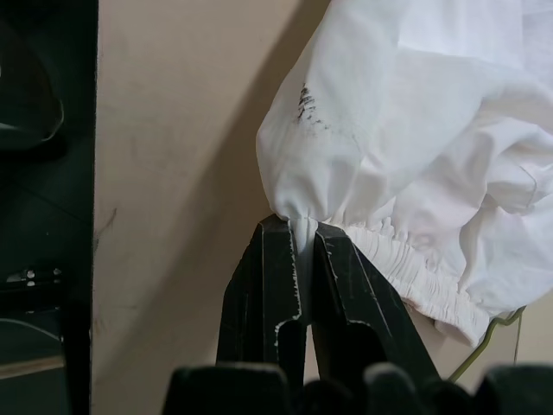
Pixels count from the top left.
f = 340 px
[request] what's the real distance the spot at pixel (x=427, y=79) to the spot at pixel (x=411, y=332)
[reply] They're about 98 mm apart.
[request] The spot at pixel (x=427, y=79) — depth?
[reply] 124 mm from the camera.
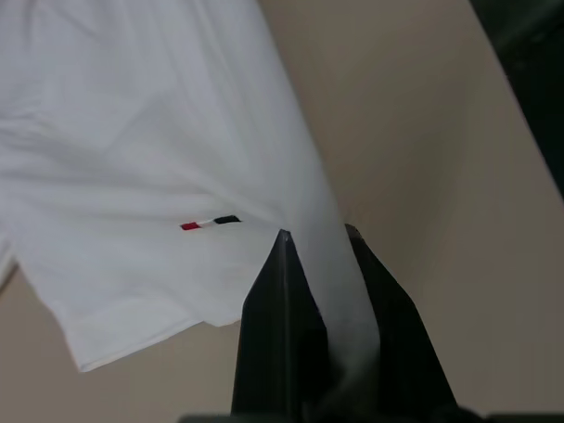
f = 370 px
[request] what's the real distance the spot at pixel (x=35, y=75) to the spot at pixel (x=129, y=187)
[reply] They're about 122 mm apart.
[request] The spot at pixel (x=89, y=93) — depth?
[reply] 232 mm from the camera.
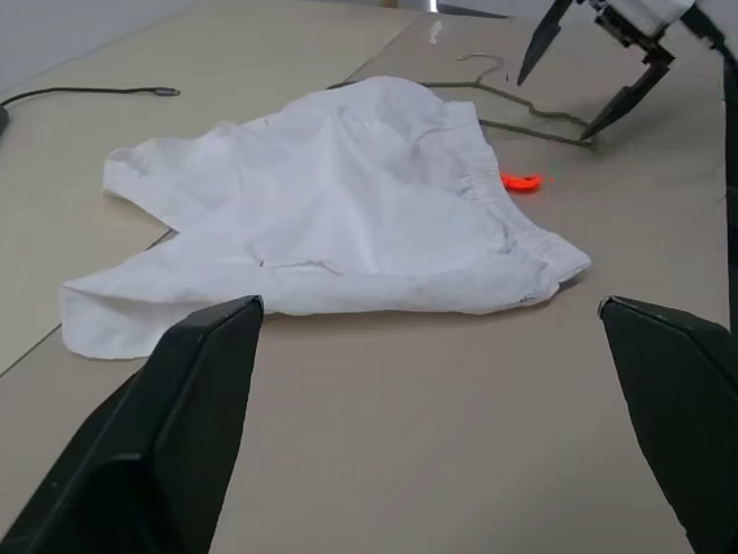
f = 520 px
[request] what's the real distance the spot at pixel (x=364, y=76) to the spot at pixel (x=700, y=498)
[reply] They're about 590 mm apart.
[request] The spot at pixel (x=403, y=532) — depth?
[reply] 211 mm from the camera.
